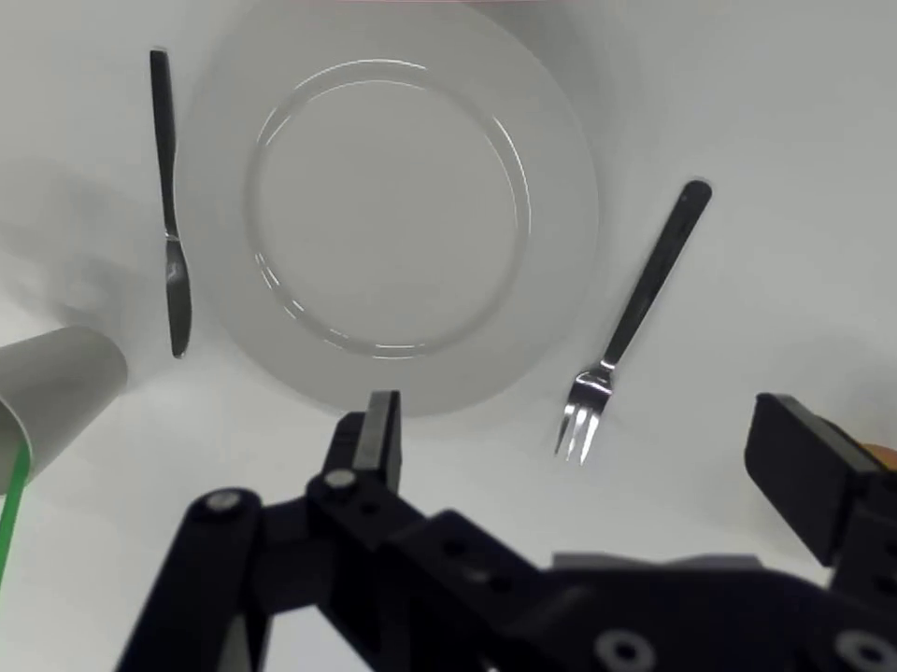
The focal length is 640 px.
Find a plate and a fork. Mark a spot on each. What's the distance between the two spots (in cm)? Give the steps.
Plate: pixel (390, 214), depth ≈ 39.3 cm
Fork: pixel (631, 316), depth ≈ 39.3 cm
Difference across the image ≈ 16.1 cm
Depth difference = 39.3 − 39.3 = 0.0 cm
Straight-line distance = √(difference across the image² + depth difference²) = √(16.1² + 0.0²) = 16.1 cm
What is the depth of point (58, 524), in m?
0.546
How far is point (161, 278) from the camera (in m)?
0.442
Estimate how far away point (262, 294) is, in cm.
42.0
